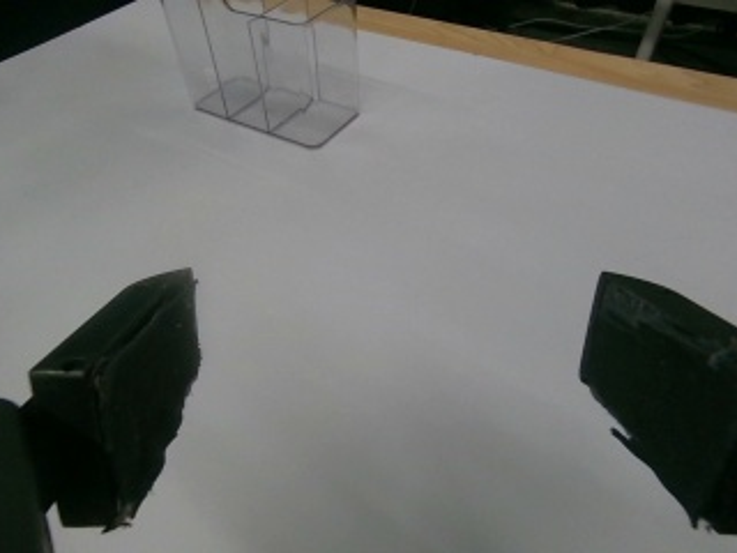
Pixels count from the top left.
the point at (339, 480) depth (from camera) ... 19.8cm
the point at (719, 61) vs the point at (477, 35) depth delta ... 111.0cm
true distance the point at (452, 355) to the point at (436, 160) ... 15.3cm
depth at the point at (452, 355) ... 23.5cm
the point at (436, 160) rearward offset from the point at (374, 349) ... 9.8cm
